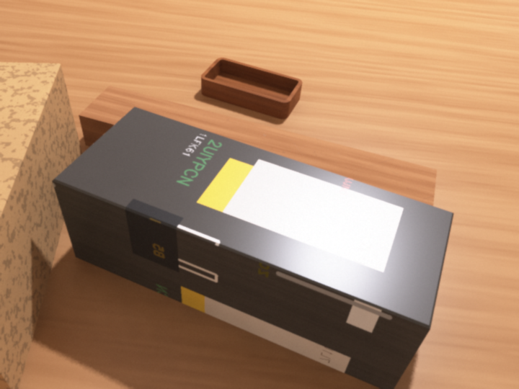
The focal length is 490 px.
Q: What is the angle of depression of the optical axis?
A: 45 deg
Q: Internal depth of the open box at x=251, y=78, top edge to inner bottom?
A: 0.011 m
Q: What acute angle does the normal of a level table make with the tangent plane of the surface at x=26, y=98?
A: 90 deg
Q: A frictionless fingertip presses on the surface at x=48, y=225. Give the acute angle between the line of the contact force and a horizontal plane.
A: 0 deg
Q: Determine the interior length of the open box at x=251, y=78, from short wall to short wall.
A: 0.061 m
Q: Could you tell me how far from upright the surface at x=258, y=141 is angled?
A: 90 deg
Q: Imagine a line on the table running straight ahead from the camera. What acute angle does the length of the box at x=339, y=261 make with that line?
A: 71 deg
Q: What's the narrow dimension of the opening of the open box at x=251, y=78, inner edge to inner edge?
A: 0.028 m
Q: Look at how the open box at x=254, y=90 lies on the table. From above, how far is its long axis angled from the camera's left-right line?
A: 23 deg
